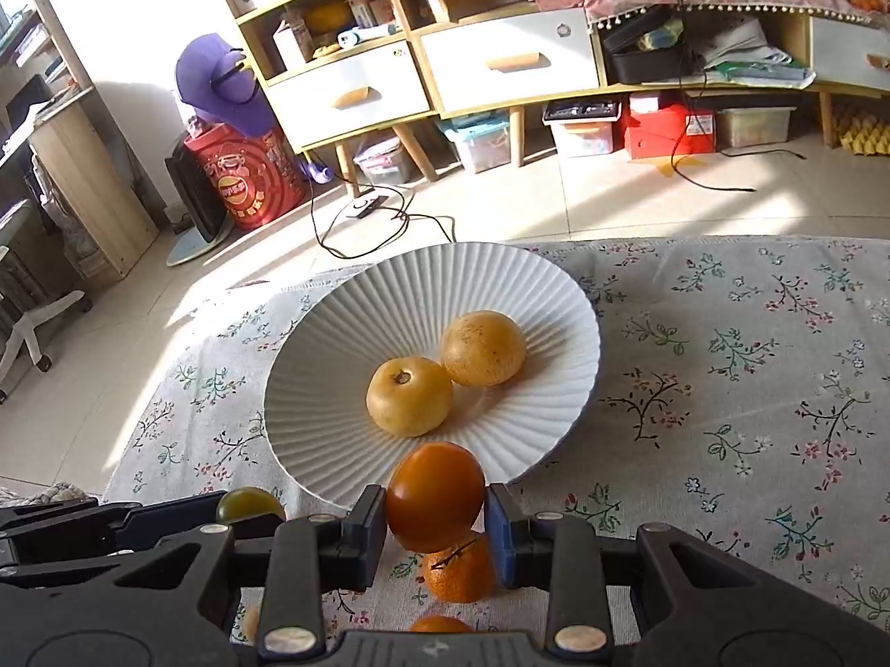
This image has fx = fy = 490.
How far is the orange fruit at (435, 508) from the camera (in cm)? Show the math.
True size ≈ 3.1 cm
Opposite edges: (435, 442), (435, 551)
Apparent size = 551 - 442 = 109 px
Distance from the camera = focal length × true size / apparent size = 490 × 3.1 / 109 = 13.9 cm
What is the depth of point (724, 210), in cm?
81.8
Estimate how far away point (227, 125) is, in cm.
111.0
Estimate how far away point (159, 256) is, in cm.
152.2
